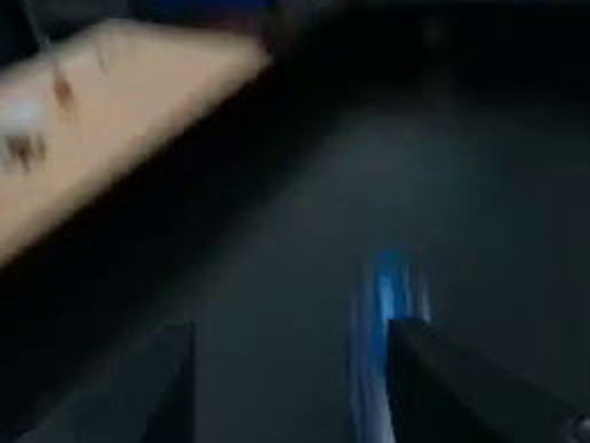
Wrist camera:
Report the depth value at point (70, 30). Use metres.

3.31

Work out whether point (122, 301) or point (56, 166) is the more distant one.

point (56, 166)

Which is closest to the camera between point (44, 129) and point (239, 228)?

point (239, 228)

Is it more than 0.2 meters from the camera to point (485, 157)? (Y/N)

Y

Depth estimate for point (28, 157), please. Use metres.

1.26

